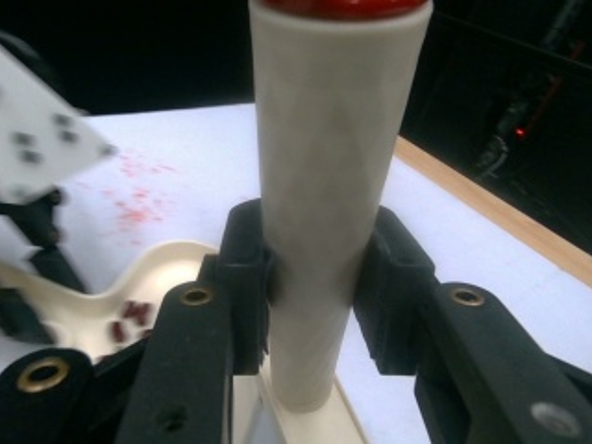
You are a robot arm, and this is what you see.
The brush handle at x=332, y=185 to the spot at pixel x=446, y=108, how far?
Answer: 62.5 inches
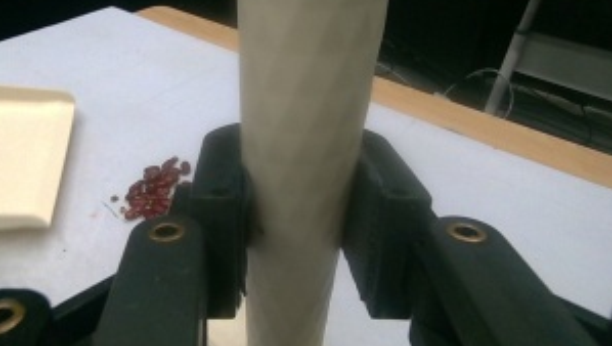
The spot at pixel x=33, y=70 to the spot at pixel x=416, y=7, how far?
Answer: 64.1 inches
